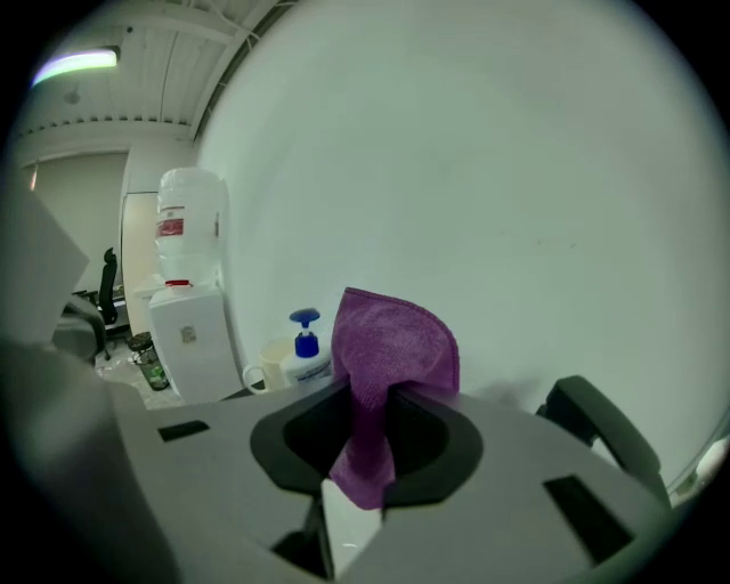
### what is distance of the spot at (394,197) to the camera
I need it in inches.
6.7 inches

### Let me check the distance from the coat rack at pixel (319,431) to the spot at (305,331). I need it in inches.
can't see any coat rack

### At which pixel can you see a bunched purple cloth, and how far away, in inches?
(396,341), 3.8 inches

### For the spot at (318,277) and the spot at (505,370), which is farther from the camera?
the spot at (318,277)

